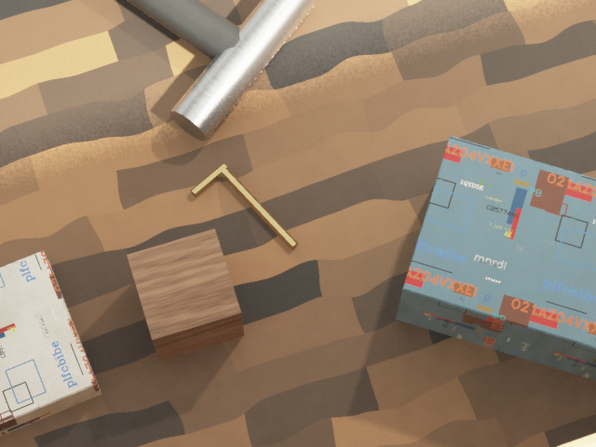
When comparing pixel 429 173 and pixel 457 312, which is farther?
pixel 429 173

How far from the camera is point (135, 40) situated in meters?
0.978

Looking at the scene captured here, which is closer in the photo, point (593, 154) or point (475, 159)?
point (475, 159)

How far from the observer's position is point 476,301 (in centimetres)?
86.3

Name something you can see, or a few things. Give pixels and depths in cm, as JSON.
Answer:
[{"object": "block", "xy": [186, 294], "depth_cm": 87.7}]

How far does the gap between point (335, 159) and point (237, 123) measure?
0.063 metres

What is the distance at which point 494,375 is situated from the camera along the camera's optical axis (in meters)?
0.915

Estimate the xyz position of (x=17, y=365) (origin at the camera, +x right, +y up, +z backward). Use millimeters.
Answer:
(-154, -78, -889)

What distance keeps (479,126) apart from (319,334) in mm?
159

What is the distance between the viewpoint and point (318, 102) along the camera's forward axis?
0.966 m

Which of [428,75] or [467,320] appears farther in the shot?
[428,75]

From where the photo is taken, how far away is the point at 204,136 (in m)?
0.943

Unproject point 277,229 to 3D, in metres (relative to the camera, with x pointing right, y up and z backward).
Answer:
(-0.012, -0.004, -0.936)

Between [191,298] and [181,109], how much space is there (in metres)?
0.123

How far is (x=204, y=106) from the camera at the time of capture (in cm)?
93.7

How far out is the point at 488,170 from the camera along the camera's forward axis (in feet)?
2.905

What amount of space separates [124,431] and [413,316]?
17.4 cm

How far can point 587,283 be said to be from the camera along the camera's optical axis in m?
0.866
